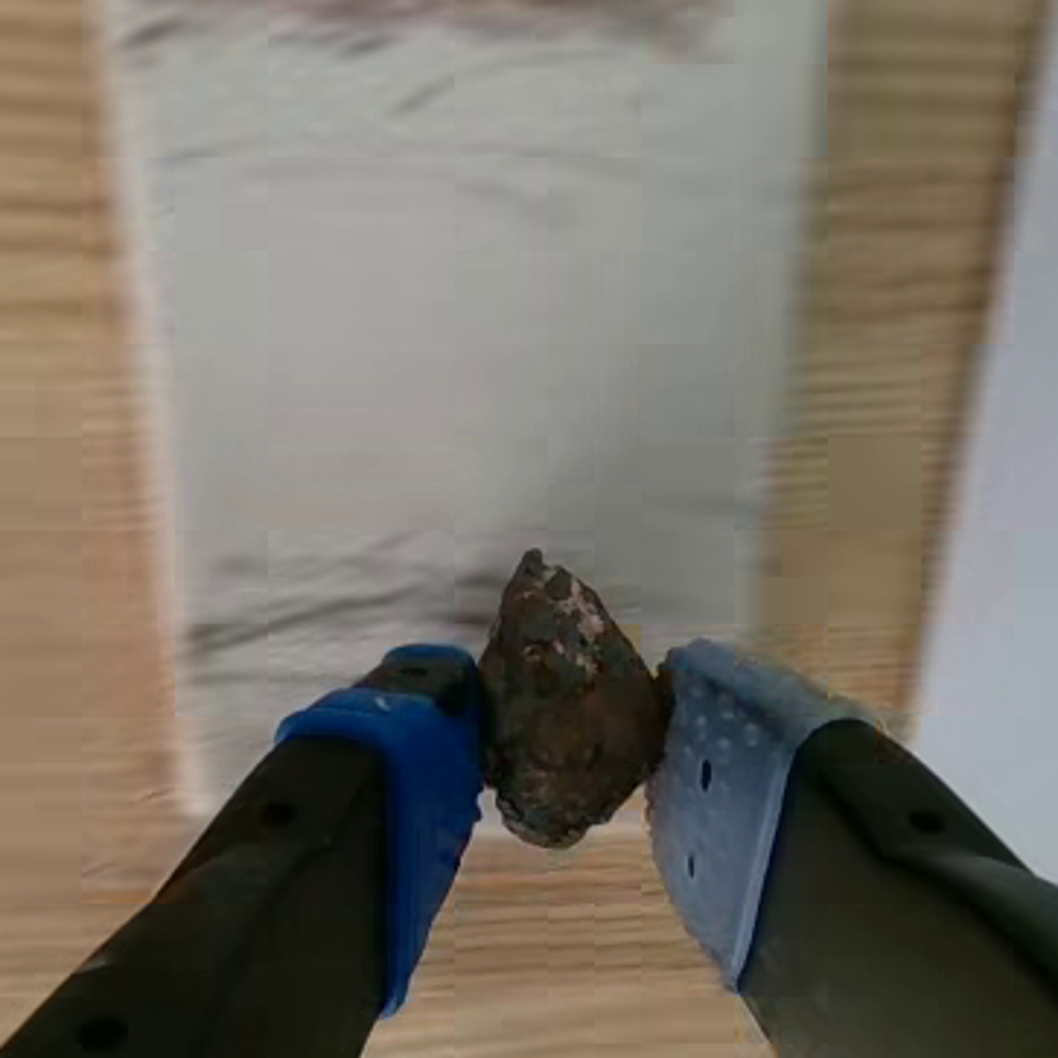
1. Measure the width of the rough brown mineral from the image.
20 mm.
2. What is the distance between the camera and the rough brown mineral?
124 mm.
